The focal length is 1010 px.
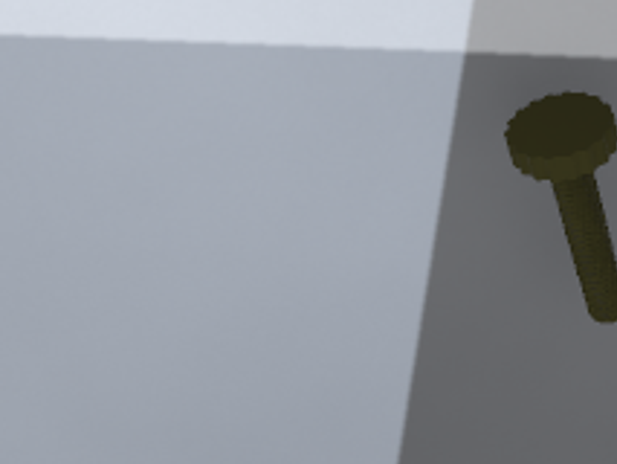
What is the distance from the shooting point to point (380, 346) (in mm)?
142

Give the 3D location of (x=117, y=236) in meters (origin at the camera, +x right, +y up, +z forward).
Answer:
(-0.024, -0.001, 0.125)

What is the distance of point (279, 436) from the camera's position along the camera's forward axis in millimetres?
151

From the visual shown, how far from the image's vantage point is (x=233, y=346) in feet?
0.456

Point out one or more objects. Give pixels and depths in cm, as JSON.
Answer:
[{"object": "bolt", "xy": [572, 152], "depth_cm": 11.0}]

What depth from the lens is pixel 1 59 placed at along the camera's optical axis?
0.356 ft

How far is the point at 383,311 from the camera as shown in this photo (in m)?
0.138

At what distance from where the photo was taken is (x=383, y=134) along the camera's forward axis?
0.120 meters

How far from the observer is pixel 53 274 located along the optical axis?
12.8 centimetres

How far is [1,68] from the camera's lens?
4.30 inches
